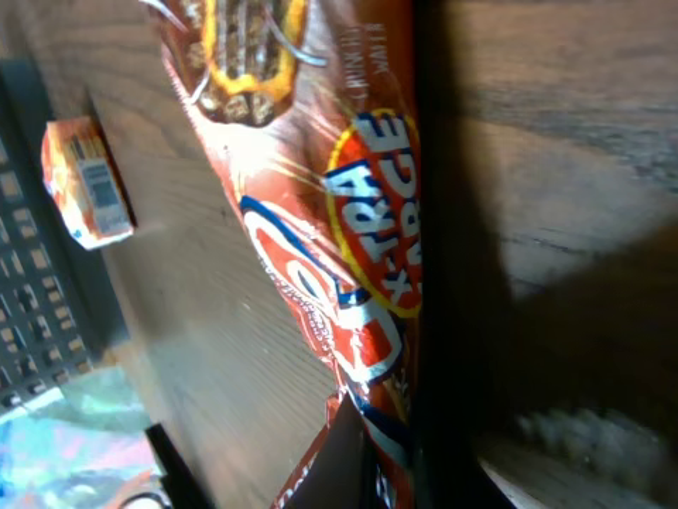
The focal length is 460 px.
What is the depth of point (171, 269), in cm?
25.1
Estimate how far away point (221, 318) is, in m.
0.206
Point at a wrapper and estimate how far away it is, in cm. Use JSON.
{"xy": [84, 188], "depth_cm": 26.8}
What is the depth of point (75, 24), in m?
0.249
